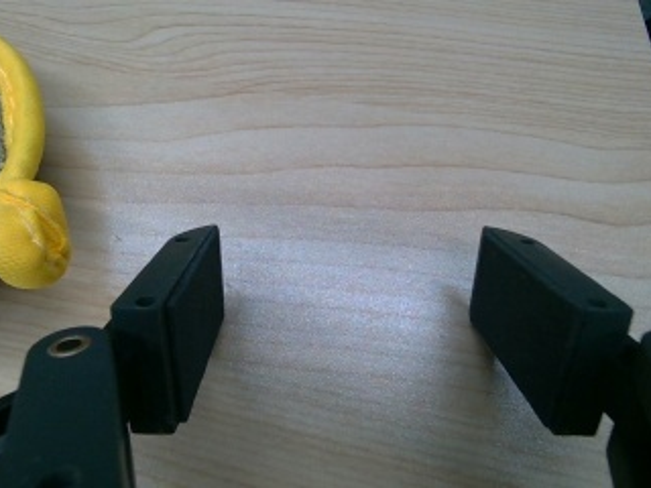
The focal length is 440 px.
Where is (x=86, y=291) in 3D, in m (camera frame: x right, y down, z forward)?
(-0.060, 0.012, 0.109)

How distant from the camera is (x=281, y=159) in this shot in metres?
0.131

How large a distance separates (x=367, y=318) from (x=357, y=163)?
0.047 meters

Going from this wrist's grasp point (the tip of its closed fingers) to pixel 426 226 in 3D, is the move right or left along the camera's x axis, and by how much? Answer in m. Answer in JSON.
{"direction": "right", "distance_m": 0.022}

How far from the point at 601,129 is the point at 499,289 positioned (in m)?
0.090

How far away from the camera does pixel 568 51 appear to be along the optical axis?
158 millimetres

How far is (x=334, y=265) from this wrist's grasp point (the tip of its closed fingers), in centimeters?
0.4

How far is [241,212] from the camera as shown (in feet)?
0.400

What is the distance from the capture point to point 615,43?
16.1 centimetres

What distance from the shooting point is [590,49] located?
0.159m

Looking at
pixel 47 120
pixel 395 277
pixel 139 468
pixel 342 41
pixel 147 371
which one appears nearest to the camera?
pixel 147 371

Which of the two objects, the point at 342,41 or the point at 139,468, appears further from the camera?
the point at 342,41

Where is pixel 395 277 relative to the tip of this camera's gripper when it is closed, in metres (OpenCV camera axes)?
(0.012, 0.002, 0.002)

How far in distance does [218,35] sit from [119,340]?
0.129m

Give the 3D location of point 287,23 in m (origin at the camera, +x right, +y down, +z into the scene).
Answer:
(-0.014, -0.081, 0.161)

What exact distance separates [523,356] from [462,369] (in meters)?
0.029

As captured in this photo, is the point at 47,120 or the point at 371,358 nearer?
the point at 371,358

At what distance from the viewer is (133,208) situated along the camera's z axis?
0.397 ft

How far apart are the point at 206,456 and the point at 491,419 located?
63mm

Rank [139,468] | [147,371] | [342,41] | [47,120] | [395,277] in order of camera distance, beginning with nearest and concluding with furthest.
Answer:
[147,371] → [139,468] → [395,277] → [47,120] → [342,41]

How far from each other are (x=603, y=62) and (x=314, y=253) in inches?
4.96

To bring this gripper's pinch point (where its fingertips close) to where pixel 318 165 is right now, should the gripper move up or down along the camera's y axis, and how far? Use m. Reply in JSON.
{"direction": "up", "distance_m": 0.029}

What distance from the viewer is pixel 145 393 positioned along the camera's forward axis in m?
0.066

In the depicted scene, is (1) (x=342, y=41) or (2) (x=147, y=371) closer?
(2) (x=147, y=371)

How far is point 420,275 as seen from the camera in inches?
4.51

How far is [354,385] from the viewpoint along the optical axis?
0.101 meters

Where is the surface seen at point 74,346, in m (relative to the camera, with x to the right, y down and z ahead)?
(-0.037, 0.015, 0.063)
